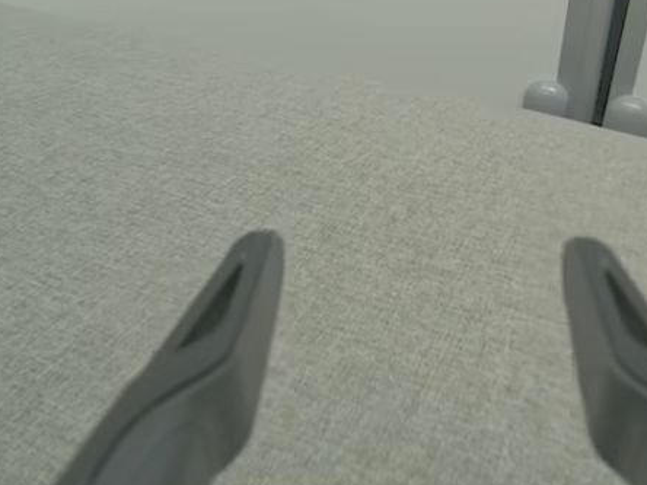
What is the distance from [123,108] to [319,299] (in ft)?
0.490

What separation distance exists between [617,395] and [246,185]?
0.188 metres

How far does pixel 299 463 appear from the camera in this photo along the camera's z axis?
16.3cm

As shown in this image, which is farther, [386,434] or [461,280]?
[461,280]

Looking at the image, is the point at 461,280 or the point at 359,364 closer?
the point at 359,364

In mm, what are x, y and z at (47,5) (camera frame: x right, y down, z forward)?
(-301, -262, 819)

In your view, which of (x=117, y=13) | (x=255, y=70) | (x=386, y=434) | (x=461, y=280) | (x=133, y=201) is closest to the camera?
(x=386, y=434)

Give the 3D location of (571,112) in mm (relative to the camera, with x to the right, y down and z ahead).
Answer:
(208, -110, 577)

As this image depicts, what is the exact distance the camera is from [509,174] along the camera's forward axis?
259mm

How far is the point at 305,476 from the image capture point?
160 millimetres

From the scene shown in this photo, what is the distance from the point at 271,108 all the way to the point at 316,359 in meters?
0.152

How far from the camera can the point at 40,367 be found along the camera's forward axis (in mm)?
191

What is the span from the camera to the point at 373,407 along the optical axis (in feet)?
0.568

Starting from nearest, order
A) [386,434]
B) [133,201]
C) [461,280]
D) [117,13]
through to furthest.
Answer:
[386,434], [461,280], [133,201], [117,13]

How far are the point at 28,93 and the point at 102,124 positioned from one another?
5.0 cm

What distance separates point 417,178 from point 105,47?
0.205 meters

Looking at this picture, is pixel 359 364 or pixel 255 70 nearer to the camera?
pixel 359 364

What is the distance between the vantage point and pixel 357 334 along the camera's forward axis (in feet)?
0.631

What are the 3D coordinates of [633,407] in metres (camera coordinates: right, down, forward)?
(0.034, 0.018, 0.076)

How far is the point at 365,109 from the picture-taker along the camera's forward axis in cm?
30.8

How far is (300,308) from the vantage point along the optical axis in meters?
0.202

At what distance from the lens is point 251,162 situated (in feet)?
0.874

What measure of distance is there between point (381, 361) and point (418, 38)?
18.68 inches
